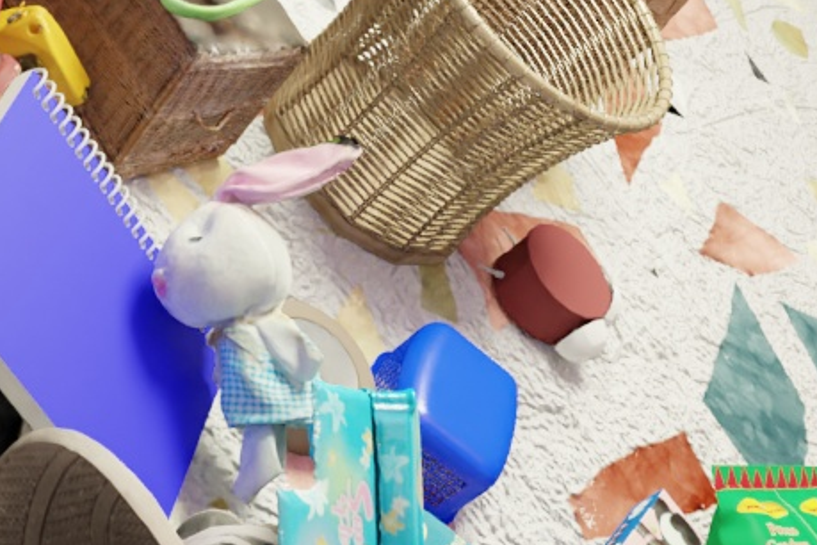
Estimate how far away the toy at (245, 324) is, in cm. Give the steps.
Edge pixels: (305, 147), (235, 501)
Real size ≈ 20.1 cm
Apparent size = sqrt((305 - 235)^2 + (501 - 147)^2) = 361 px
Focal length ≈ 1630 px
Depth = focal length * real size / apparent size = 1630 * 20.1 / 361 = 90.8 cm
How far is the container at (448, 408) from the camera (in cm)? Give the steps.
Edge pixels: (418, 329), (485, 492)
Real size ≈ 11.2 cm
Apparent size = sqrt((485 - 418)^2 + (492 - 329)^2) = 176 px
Depth = focal length * real size / apparent size = 1630 * 11.2 / 176 = 103.7 cm
